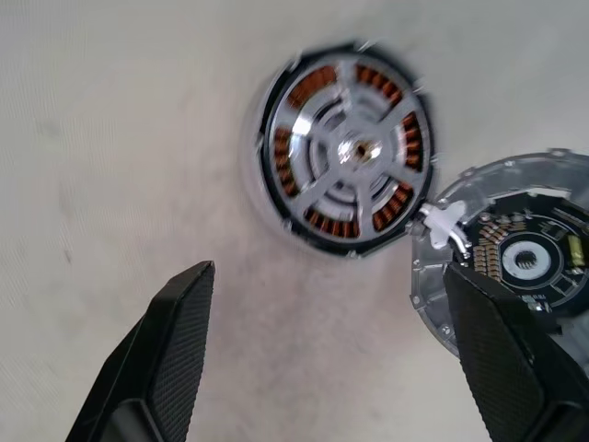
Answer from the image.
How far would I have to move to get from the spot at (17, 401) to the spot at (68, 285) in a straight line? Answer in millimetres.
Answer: 42 millimetres
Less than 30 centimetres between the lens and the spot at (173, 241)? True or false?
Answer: true
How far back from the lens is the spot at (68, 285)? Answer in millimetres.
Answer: 133 millimetres
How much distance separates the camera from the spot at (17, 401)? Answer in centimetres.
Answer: 12.5 centimetres
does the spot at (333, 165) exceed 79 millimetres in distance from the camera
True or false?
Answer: true
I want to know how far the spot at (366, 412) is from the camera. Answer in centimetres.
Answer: 19.6 centimetres
